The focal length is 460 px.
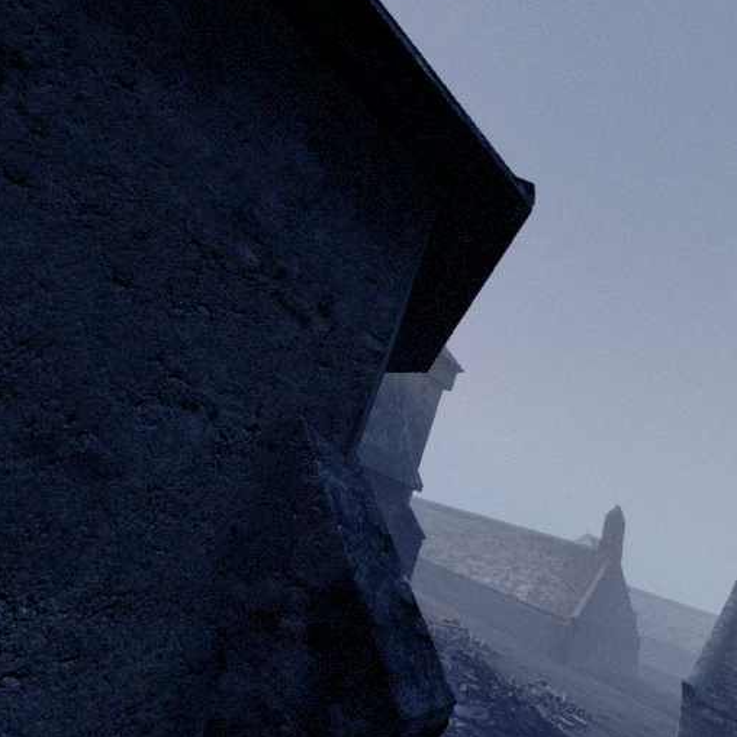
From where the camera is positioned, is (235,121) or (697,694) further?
(697,694)

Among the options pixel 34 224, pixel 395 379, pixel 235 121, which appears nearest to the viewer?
pixel 34 224

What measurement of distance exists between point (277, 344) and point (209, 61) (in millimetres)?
1615

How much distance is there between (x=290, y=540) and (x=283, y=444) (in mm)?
545

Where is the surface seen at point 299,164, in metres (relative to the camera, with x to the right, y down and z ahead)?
(-0.44, -1.29, 2.87)

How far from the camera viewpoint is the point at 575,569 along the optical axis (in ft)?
134

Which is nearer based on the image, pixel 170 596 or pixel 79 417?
pixel 79 417

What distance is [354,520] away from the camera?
2697mm

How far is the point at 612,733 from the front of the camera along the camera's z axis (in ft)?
68.7

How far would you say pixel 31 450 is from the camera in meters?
2.00

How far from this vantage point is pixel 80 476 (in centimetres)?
212

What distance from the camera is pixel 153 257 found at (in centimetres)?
231

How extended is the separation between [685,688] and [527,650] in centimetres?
1946

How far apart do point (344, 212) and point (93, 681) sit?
9.40ft

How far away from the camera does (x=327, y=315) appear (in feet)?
9.88

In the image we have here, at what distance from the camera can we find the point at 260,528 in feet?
8.74

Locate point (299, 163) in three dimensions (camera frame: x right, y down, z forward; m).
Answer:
(-0.44, -1.30, 2.87)

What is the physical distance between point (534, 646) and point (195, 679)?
4214 cm

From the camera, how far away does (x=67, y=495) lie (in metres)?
2.09

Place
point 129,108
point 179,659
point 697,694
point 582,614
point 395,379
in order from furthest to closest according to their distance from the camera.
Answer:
point 582,614 → point 395,379 → point 697,694 → point 179,659 → point 129,108

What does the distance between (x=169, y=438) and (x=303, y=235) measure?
4.72ft

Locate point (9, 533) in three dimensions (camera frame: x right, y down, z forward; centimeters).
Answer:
(-150, 68, 196)

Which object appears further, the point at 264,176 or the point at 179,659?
the point at 264,176
